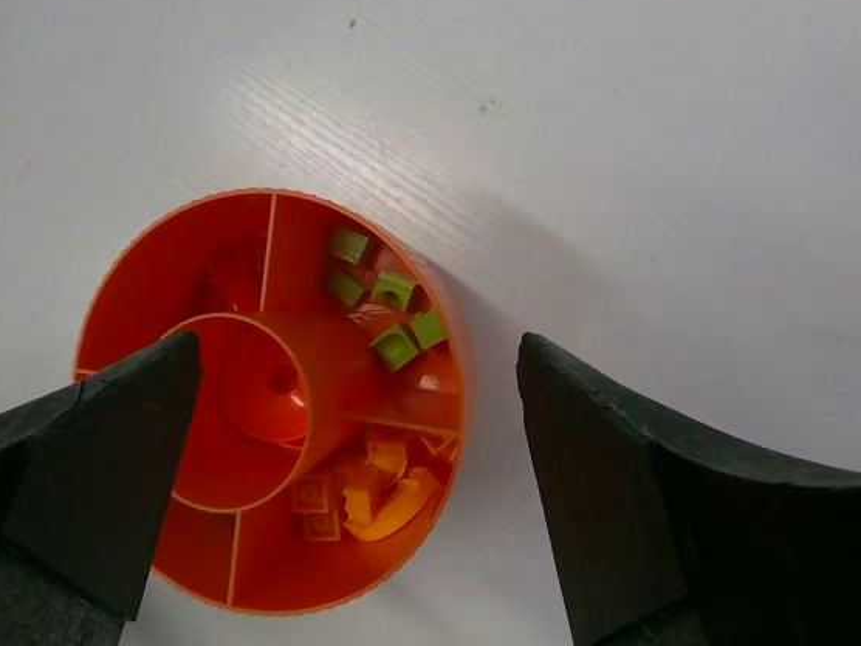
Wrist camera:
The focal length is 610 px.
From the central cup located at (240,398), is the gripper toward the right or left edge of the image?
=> right
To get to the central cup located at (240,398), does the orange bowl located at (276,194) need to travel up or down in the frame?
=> down
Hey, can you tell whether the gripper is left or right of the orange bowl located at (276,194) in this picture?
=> right
